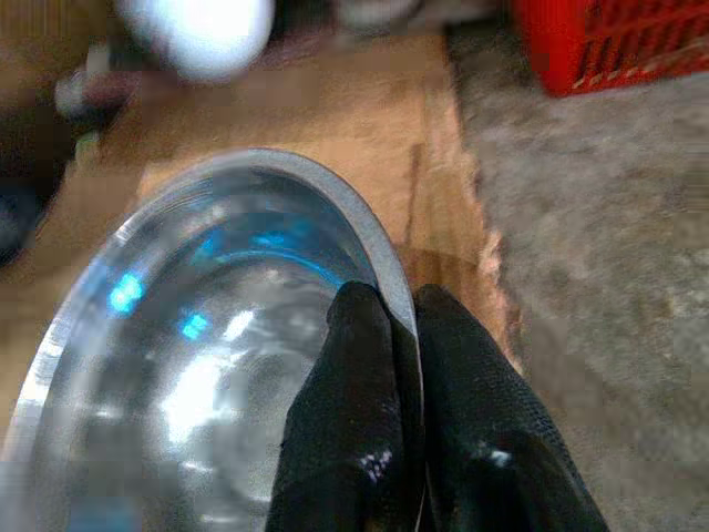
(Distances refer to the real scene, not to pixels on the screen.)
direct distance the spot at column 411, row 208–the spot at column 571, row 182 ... 8 cm
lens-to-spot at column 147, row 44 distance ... 34 cm
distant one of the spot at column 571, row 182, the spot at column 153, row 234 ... the spot at column 571, row 182
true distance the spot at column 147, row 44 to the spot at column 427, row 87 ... 22 cm
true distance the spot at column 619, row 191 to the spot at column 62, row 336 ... 24 cm
